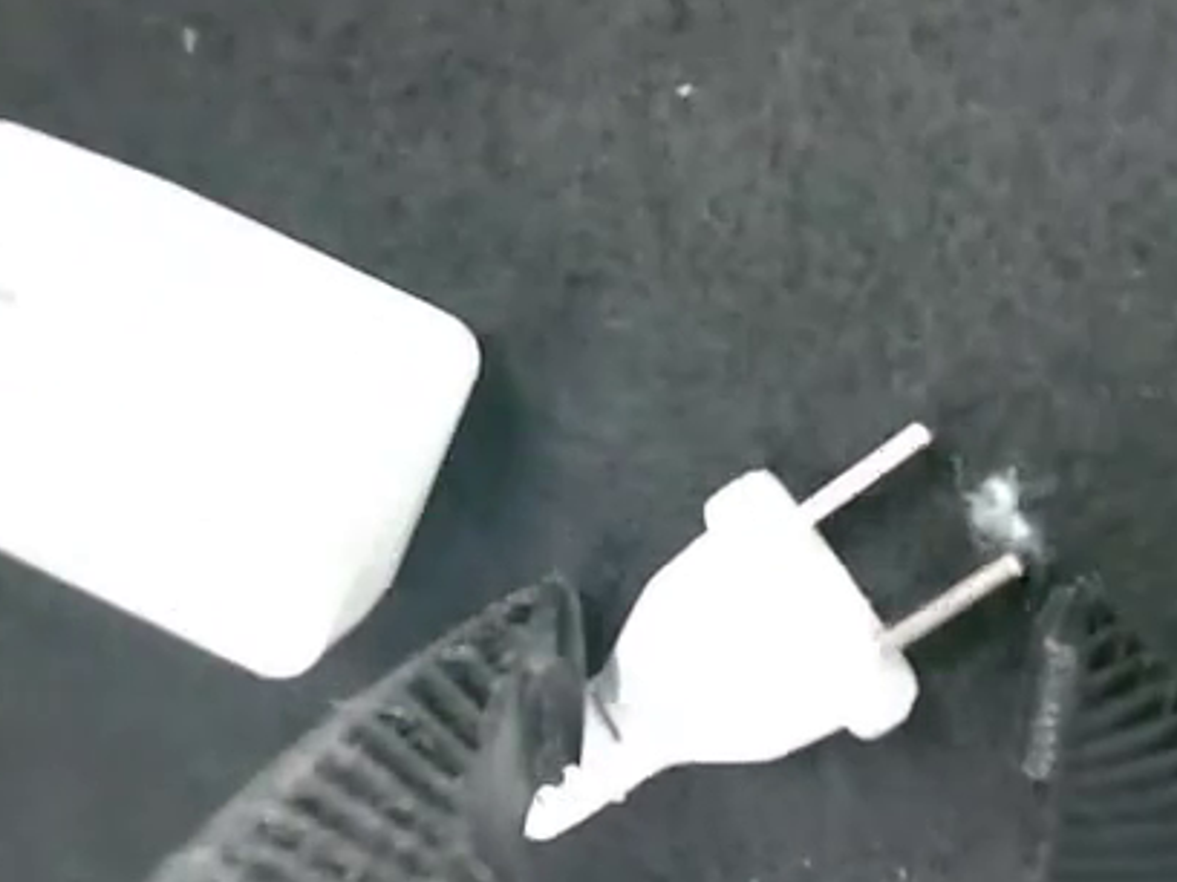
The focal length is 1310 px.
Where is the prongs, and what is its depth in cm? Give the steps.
Location: (869, 477)
Edge pixels: (805, 518), (926, 430)
Size in the image = √((926 − 805)² + (518 − 430)²) = 150 px
Physical size ≈ 1.3 cm
Distance = focal length × physical size / size in the image = 1310 × 1.3 / 150 = 11.4 cm
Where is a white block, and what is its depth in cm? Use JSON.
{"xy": [122, 430], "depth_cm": 10.0}
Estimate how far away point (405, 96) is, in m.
0.112
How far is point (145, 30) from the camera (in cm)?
11.3
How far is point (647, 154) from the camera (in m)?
0.111
